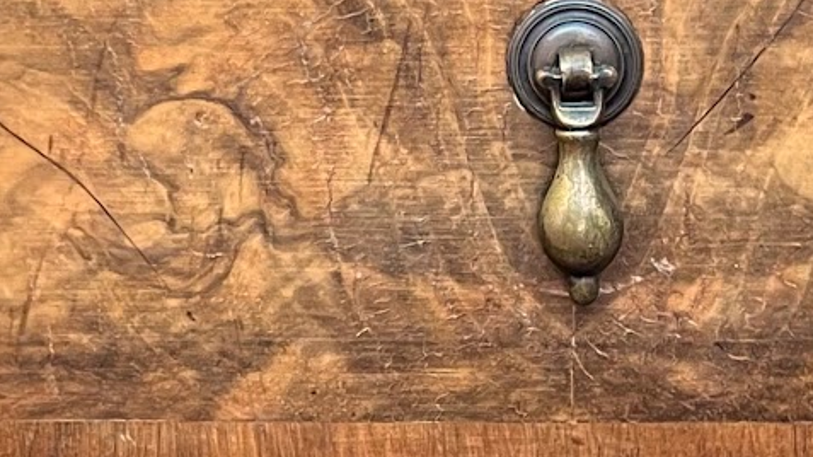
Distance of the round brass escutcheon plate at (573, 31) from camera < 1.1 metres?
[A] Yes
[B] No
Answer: [A]
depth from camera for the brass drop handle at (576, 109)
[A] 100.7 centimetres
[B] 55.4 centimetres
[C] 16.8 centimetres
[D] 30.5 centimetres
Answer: [B]
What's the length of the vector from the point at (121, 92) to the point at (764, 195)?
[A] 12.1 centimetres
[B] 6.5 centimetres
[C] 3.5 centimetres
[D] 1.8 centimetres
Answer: [A]
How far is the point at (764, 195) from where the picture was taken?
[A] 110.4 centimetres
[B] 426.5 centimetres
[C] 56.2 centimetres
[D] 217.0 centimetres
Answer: [C]
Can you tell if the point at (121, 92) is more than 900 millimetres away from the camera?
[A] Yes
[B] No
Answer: [B]
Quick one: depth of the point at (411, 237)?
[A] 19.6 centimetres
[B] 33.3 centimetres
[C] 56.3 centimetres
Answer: [C]
